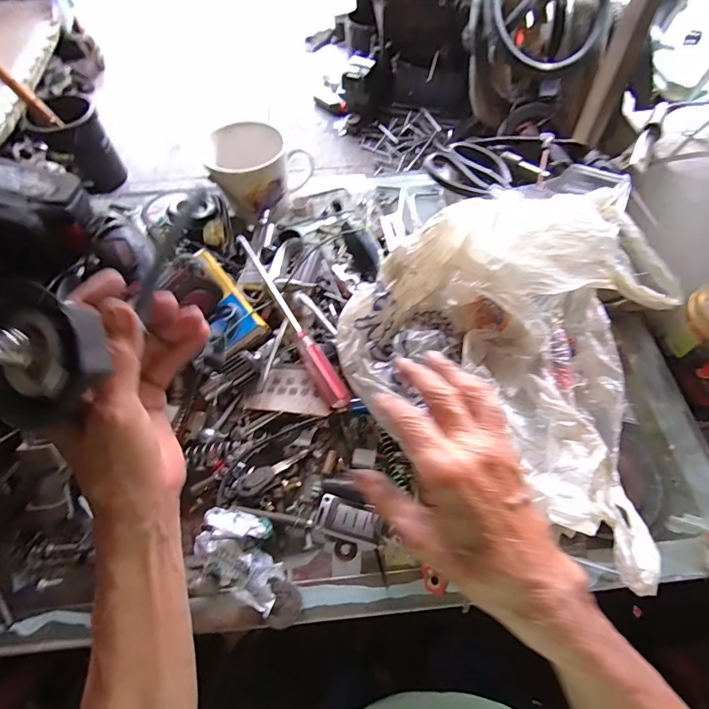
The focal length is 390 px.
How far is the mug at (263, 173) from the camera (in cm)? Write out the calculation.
Edge pixels: (225, 124), (285, 203)
Actual size ~ 12.3 cm
Size in pixels = sqrt((285 - 225)**2 + (203 - 124)**2) = 99 px
Distance = focal length * actual size / size in pixels = 390 * 12.3 / 99 = 48.5 cm
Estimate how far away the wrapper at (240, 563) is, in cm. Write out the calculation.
Edge pixels: (195, 538), (287, 581)
Actual size ~ 7.9 cm
Size in pixels = sqrt((287 - 195)**2 + (581 - 538)**2) = 102 px
Distance = focal length * actual size / size in pixels = 390 * 7.9 / 102 = 30.2 cm
